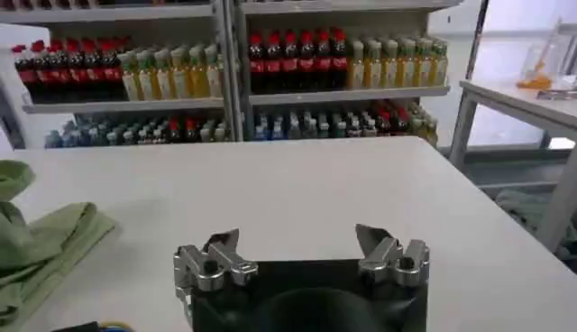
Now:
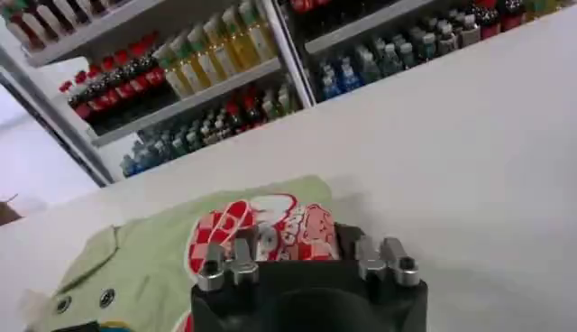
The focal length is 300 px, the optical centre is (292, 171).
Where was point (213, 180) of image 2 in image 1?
[128, 168]
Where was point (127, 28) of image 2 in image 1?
[103, 23]
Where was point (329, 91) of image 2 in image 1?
[258, 137]
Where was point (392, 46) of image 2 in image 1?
[315, 121]
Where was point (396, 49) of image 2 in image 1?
[317, 124]
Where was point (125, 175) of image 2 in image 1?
[46, 147]
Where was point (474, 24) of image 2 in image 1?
[373, 127]
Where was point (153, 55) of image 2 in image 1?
[118, 56]
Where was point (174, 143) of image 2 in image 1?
[109, 135]
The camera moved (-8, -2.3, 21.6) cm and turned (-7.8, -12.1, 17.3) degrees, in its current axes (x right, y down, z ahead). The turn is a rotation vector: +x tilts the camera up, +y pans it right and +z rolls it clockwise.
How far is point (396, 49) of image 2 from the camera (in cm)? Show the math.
In image 1: (317, 124)
Lens distortion: small
Without the rotation = (317, 124) rotated by (7.8, 12.1, -17.3) degrees = (361, 63)
Shift in x = 361 - 396 = -35 px
Pixels from centre = 361 - 292 = 69 px
Depth = (focal length · move right - pixels from centre · move ahead) / shift = (300 · (-8) - 69 · 21.6) / (-35) = (-2400 - 1490.4) / (-35) = -3890.4 / (-35) = 111.2 cm
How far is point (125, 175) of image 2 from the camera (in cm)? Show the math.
In image 1: (46, 147)
Lens distortion: small
Without the rotation = (46, 147) rotated by (7.8, 12.1, -17.3) degrees = (134, 168)
Shift in x = 134 - 125 = 9 px, too small to triangulate
Estimated depth ≈ 136.0 cm
